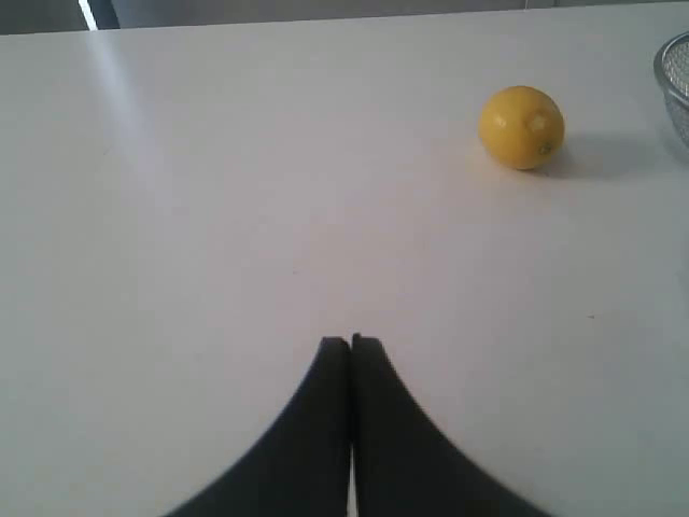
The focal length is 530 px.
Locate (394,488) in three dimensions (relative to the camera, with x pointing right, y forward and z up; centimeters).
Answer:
(0.6, 6.4, -3.1)

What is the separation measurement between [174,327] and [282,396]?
8.4 cm

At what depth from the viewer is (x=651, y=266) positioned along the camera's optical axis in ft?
1.087

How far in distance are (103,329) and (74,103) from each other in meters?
0.339

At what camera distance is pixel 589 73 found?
52.1cm

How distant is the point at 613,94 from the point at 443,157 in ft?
0.605

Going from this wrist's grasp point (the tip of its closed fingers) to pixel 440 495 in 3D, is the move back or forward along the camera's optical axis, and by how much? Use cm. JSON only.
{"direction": "back", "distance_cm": 5.7}

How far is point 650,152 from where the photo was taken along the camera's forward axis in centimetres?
42.3

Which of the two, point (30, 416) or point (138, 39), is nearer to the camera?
point (30, 416)

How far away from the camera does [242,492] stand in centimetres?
6.3

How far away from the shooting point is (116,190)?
0.431 meters

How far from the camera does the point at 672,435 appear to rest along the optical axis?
0.809 ft

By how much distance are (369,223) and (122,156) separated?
0.790ft

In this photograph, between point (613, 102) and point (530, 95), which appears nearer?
point (530, 95)

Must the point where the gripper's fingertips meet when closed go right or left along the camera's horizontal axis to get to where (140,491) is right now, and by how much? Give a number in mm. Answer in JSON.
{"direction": "left", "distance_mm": 92}

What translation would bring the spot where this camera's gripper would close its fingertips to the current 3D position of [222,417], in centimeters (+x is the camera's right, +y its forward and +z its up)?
(-6.2, 14.7, -5.9)

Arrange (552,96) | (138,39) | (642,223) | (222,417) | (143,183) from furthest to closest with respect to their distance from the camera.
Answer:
(138,39)
(552,96)
(143,183)
(642,223)
(222,417)

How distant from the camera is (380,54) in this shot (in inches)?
23.77

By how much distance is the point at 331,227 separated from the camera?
1.241ft

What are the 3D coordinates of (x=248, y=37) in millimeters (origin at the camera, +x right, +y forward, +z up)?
(-120, 675, 250)

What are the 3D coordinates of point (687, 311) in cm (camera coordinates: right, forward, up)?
(19.4, 30.2, -4.3)

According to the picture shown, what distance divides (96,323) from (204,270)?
0.230 feet

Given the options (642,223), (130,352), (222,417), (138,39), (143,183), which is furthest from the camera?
(138,39)

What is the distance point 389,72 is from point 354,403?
1.706 ft

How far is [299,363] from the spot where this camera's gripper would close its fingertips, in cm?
17.5

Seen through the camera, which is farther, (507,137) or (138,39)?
(138,39)

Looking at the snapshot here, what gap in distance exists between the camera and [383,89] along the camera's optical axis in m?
0.539
